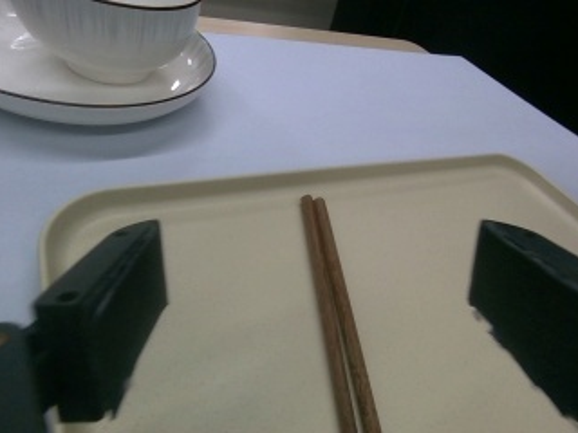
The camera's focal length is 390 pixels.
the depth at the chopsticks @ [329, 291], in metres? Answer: ~0.196 metres.
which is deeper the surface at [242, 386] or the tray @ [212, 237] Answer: The tray @ [212, 237].
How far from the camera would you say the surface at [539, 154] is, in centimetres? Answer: ~41.9 centimetres.
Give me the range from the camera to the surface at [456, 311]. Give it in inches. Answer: ~8.5 inches.
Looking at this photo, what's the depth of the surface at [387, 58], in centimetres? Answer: ~49.9 centimetres.
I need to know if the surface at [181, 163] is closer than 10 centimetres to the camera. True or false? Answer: False.
